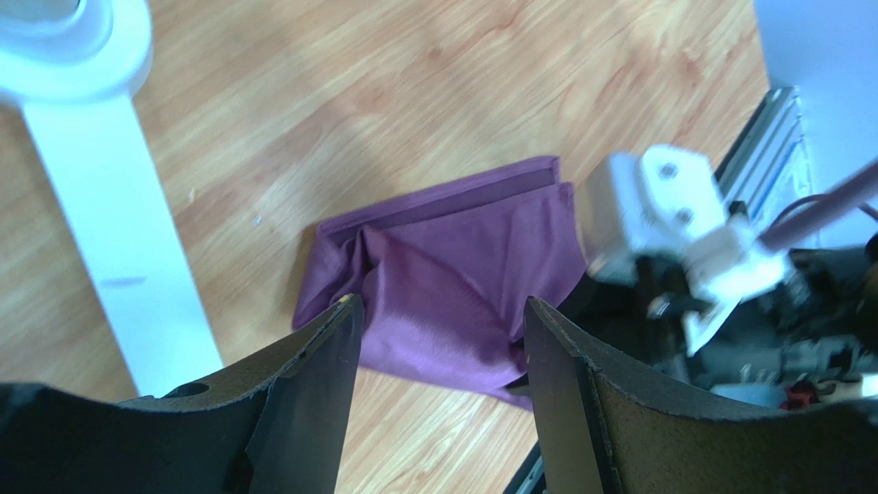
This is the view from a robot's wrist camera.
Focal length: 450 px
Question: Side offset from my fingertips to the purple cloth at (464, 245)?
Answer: The left/right displacement of the purple cloth relative to the tool tip is 1.2 centimetres right.

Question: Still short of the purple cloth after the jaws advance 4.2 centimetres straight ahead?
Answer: yes

